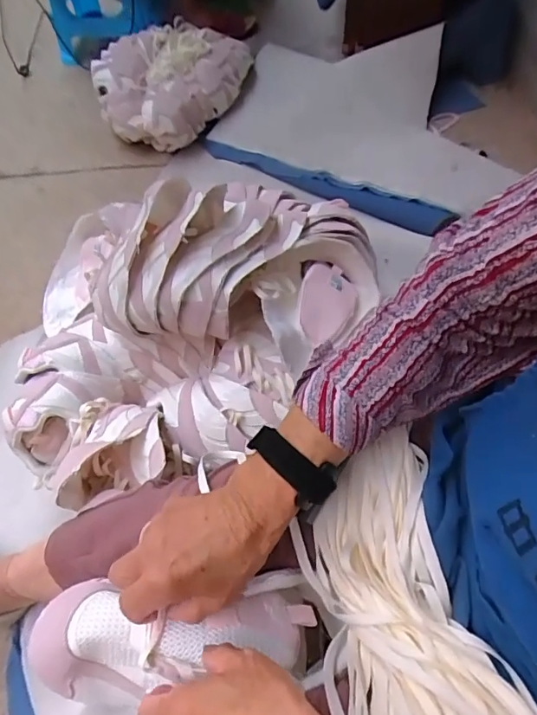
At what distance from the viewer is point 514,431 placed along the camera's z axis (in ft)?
0.986

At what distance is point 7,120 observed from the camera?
1454mm

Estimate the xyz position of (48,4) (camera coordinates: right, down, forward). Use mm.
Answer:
(-662, -1060, 1449)

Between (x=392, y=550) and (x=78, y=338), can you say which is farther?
(x=78, y=338)

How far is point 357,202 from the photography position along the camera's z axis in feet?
3.615

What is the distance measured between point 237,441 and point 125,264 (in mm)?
276

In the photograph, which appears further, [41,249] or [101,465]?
[41,249]

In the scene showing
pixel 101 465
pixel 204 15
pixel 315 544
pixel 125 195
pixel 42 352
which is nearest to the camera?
pixel 315 544

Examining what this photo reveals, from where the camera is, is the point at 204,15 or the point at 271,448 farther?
the point at 204,15

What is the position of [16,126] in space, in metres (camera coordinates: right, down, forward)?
(-0.761, -0.698, 1.459)

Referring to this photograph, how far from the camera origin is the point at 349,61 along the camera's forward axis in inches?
53.89

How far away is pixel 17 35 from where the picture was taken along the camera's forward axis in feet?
4.731

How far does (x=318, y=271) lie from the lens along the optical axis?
0.708m

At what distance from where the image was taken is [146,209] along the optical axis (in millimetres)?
629

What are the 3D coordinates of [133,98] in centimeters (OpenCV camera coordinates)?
(-34.8, -66.9, 124.5)

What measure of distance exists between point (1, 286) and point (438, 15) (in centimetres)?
126.1

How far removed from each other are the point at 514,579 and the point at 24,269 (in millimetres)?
1096

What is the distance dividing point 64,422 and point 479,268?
591mm

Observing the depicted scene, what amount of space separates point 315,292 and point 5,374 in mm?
597

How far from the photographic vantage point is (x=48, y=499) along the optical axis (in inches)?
28.68

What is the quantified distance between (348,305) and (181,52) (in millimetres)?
934

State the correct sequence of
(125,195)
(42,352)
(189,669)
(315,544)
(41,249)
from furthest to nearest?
(125,195) → (41,249) → (42,352) → (315,544) → (189,669)

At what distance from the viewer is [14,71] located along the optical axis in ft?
4.783
